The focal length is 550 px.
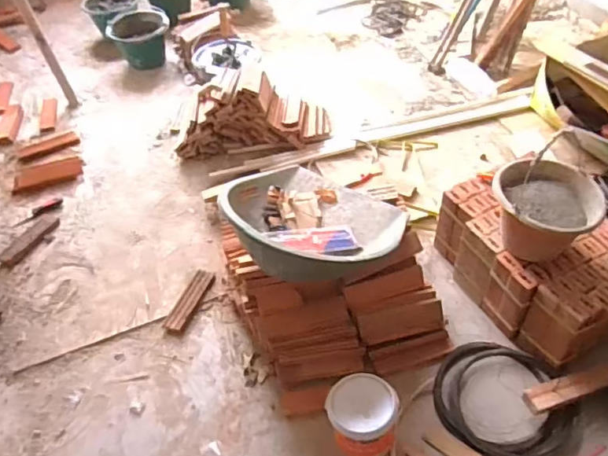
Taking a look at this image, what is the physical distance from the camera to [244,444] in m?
1.306

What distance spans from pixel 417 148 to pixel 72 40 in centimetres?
166.0

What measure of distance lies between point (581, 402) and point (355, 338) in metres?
0.548

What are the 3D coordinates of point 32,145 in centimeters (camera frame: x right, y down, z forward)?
(-102.3, -30.5, 212.9)

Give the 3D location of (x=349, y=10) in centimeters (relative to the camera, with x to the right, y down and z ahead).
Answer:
(21.7, -101.8, 269.3)

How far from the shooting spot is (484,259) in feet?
4.766

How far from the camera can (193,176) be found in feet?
6.513

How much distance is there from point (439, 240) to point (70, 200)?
1244 millimetres

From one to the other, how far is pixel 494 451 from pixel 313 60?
67.55 inches

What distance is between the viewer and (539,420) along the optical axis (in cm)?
129.0

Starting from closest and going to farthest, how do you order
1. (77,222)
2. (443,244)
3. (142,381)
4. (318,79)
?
(142,381) → (443,244) → (77,222) → (318,79)

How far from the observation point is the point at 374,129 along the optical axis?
208.0 centimetres

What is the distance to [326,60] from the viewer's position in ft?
7.828

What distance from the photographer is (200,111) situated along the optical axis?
1.942m

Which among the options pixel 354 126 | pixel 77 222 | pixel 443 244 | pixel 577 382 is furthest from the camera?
pixel 354 126

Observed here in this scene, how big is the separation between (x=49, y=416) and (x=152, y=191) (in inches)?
32.86

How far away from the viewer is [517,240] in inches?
53.60

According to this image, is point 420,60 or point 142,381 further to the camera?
point 420,60

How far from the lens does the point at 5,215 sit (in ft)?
6.236

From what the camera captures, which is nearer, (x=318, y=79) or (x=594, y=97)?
(x=594, y=97)

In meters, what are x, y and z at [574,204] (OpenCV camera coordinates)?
(0.637, -0.053, 1.296)

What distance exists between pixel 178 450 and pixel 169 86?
154.3cm
